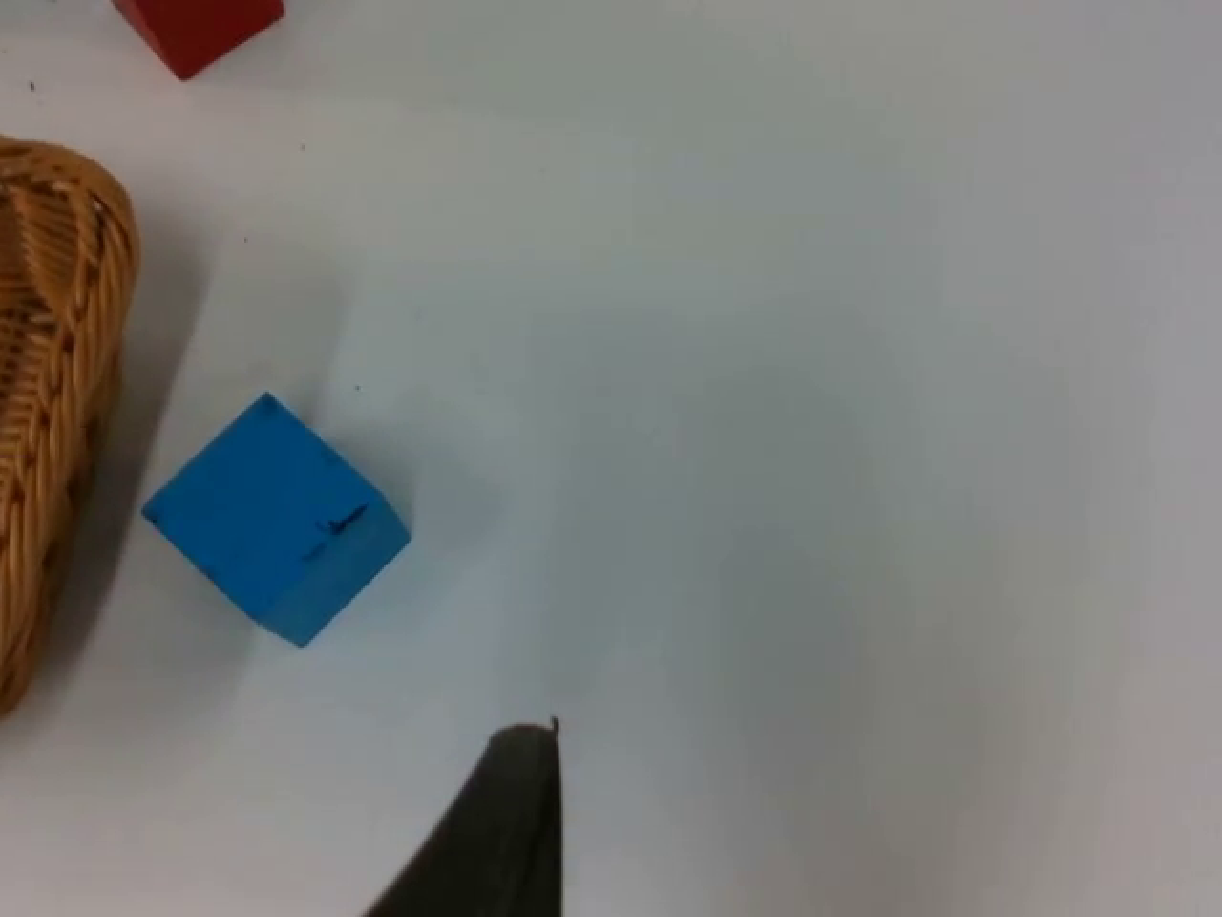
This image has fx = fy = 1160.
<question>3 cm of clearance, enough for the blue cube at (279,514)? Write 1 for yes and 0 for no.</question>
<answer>0</answer>
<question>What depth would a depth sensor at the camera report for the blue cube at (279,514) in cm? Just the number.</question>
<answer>32.7</answer>
